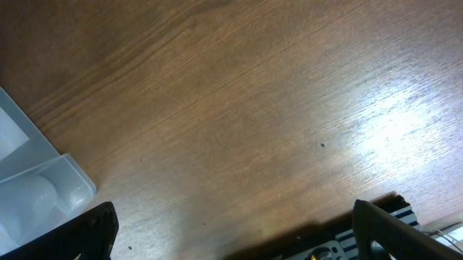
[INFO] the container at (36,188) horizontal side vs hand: left
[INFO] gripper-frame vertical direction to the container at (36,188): down
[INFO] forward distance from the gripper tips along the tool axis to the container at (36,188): 194 mm
